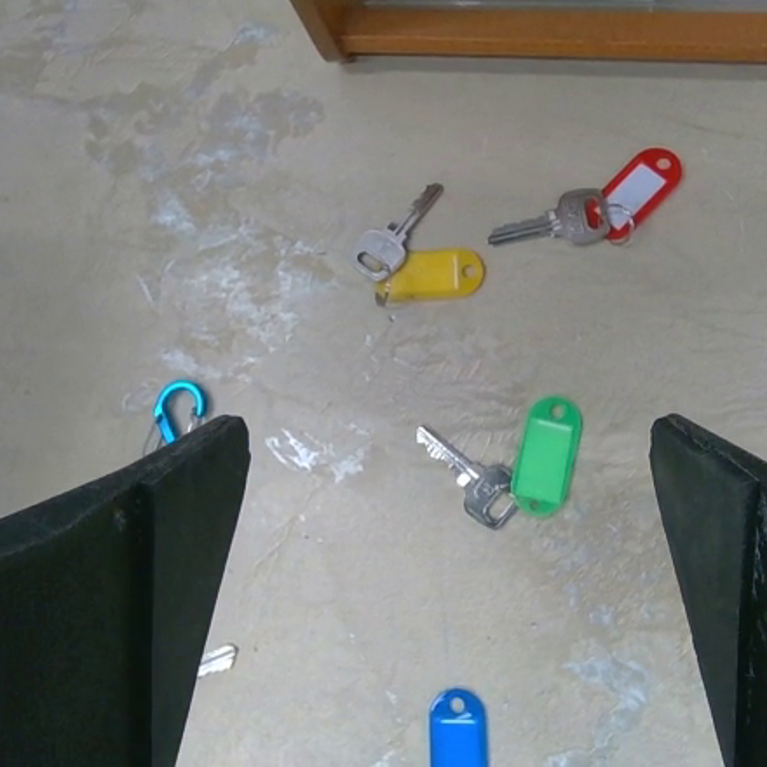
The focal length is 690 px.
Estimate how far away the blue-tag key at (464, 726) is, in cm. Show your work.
Physical span ~ 2.3 cm
Edges: (429, 726), (487, 726)
Apparent span = 487 - 429 = 58 px
Depth = focal length * physical span / apparent span = 690 * 2.3 / 58 = 27.4 cm
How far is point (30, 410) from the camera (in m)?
0.32
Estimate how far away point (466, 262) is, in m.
0.30
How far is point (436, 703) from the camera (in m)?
0.27
